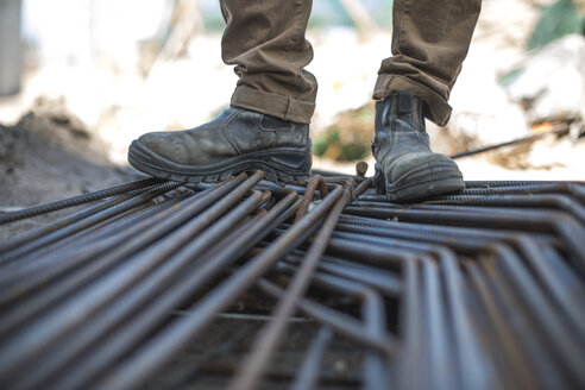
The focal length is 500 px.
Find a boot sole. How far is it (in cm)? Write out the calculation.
Position in the image: (226, 168)
Endpoints: (129, 161), (309, 165)
Size in the image = √((309 − 129)² + (165 − 161)²) = 180 px
Real size ≈ 29.5 cm
Distance from the camera = focal length × real size ÷ size in the image = 500 × 29.5 ÷ 180 = 81.9 cm
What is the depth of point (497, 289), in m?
0.497
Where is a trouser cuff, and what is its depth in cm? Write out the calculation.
Position in the image: (272, 105)
Endpoints: (232, 95), (312, 114)
Size in the image = √((312 − 232)² + (114 − 95)²) = 82 px
Real size ≈ 13.5 cm
Distance from the camera = focal length × real size ÷ size in the image = 500 × 13.5 ÷ 82 = 82.3 cm
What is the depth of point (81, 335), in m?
0.439
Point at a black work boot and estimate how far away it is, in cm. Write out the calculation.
Position in the image: (226, 150)
Endpoints: (129, 155), (309, 145)
Size in the image = √((309 − 129)² + (155 − 145)²) = 180 px
Real size ≈ 29.0 cm
Distance from the camera = focal length × real size ÷ size in the image = 500 × 29.0 ÷ 180 = 80.6 cm
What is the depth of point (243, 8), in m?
0.802
